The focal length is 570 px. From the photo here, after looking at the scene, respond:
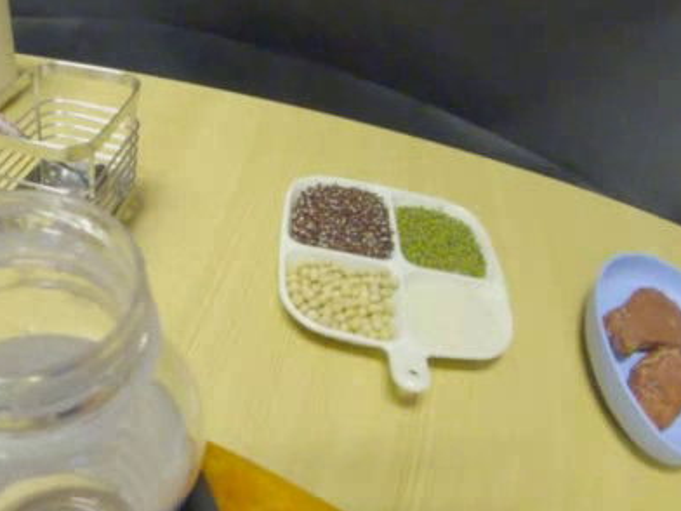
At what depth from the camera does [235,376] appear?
28.4 centimetres

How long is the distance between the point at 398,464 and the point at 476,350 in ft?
0.290

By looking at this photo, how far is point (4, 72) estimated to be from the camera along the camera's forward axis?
421mm

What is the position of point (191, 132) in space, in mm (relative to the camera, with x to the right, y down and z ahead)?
(-117, -114, 443)

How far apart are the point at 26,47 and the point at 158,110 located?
41.4cm

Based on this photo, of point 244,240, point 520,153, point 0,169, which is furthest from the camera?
point 520,153

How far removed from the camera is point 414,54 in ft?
1.992

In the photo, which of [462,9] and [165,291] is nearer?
[165,291]

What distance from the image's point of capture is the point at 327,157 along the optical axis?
0.455 metres

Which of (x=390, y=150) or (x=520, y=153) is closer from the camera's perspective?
(x=390, y=150)

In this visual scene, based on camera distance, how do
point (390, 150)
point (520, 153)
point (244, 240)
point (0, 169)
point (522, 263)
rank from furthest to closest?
point (520, 153), point (390, 150), point (522, 263), point (244, 240), point (0, 169)

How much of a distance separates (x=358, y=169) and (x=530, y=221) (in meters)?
0.156

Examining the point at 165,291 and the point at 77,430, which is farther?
the point at 165,291

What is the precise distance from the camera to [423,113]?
651 millimetres

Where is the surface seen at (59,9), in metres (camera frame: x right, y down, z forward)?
(-0.349, -0.391, 0.641)

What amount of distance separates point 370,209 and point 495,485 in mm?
213

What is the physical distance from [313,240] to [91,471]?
0.272 m

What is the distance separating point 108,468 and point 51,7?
2.560ft

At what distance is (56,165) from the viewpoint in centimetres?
27.6

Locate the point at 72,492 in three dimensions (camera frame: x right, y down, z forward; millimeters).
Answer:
(-41, 48, 82)

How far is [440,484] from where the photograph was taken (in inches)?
10.60

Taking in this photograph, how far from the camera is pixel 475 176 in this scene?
489mm

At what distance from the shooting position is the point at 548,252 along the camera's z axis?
1.429ft
